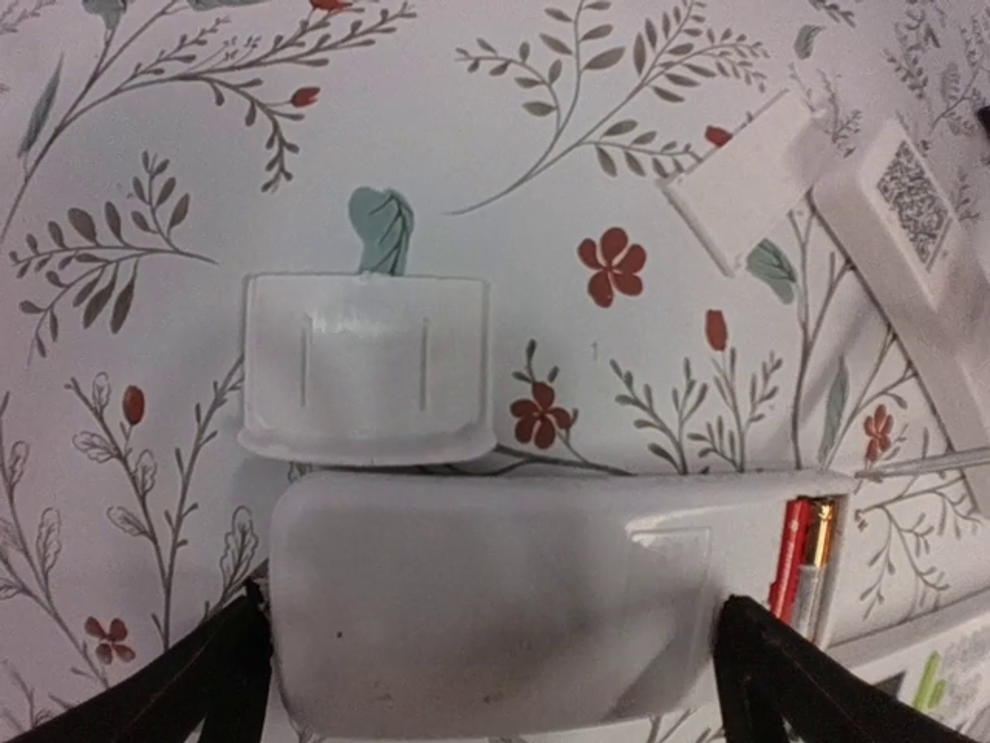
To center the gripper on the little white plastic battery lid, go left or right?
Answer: Left
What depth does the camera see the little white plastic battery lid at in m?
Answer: About 0.101 m
